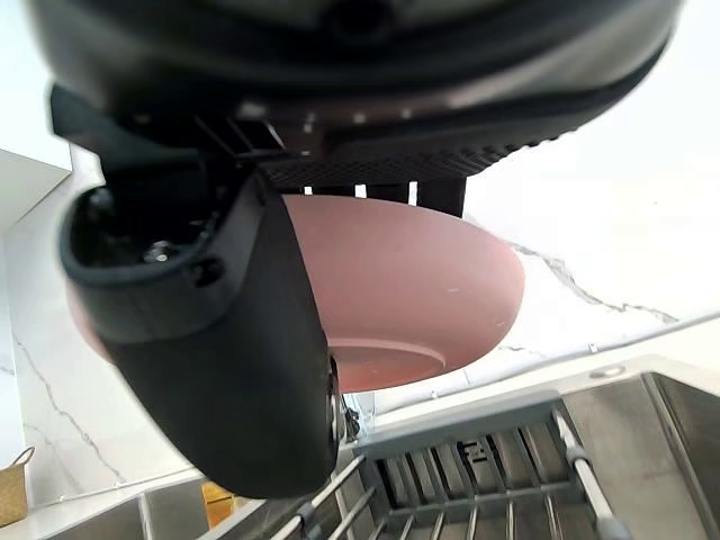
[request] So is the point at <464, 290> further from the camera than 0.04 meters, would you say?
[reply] yes
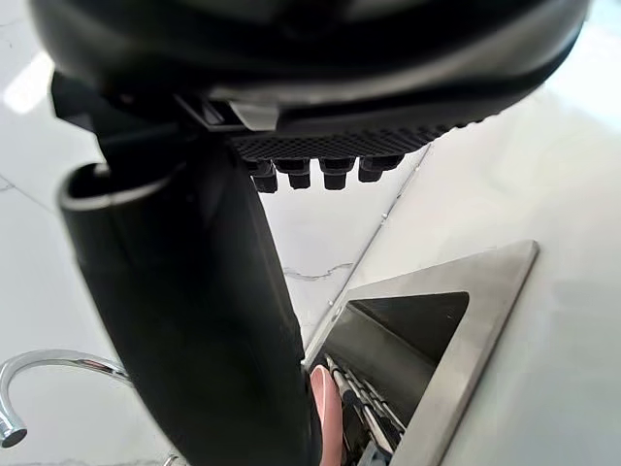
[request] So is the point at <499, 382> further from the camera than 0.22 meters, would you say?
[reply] no
